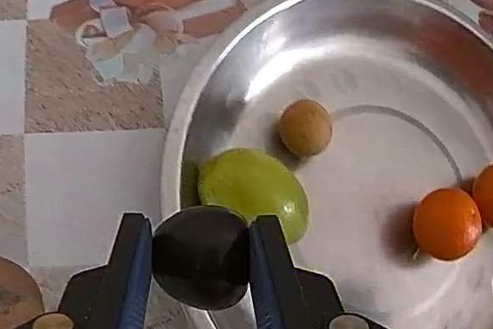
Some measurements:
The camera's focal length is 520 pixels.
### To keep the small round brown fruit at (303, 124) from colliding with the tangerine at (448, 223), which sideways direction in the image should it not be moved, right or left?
right

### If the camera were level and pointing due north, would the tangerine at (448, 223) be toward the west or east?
east

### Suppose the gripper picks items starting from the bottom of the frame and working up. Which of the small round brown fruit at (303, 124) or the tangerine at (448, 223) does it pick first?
the tangerine

